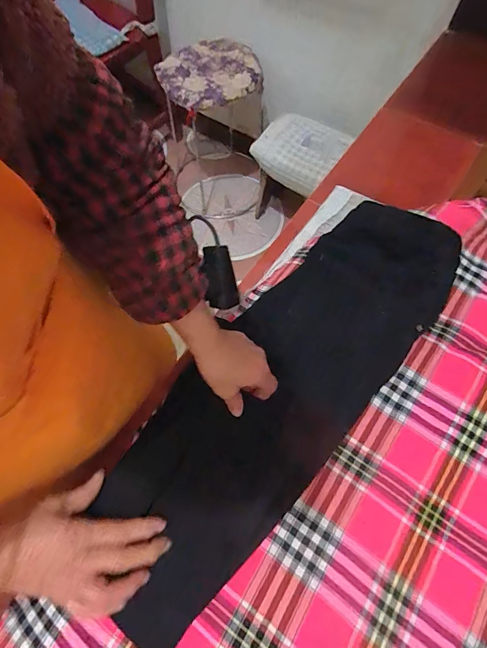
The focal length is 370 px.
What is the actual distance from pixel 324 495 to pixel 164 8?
1781 mm

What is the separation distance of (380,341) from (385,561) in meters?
0.264

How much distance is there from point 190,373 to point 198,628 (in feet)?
0.977

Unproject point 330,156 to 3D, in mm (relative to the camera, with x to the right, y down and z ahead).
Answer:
(292, -566, 1243)

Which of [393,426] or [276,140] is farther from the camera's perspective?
[276,140]

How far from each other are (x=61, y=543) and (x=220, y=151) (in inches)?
73.29

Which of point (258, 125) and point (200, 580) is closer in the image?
point (200, 580)

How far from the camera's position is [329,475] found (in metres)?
0.457

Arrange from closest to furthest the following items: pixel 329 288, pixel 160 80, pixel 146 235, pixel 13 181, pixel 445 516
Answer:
pixel 13 181
pixel 146 235
pixel 445 516
pixel 329 288
pixel 160 80

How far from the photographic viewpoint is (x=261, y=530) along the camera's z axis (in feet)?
1.420

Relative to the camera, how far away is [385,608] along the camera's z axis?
1.319 ft

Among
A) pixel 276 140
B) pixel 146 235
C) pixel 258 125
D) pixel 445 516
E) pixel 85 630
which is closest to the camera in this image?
pixel 146 235

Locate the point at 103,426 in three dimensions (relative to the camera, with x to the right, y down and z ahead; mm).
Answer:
(-153, 112, 397)

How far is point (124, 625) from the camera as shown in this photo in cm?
37.0

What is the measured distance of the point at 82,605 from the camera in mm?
340

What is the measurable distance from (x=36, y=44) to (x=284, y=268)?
458 mm

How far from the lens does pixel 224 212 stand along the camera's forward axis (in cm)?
163.6

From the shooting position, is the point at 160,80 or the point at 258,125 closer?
the point at 160,80

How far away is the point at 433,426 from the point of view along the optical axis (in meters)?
0.483

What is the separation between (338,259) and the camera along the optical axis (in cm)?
54.0

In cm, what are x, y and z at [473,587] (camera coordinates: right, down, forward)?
(25.3, 29.1, 41.1)

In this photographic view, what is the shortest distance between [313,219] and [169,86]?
84.4 centimetres

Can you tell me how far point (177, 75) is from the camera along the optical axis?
45.27 inches
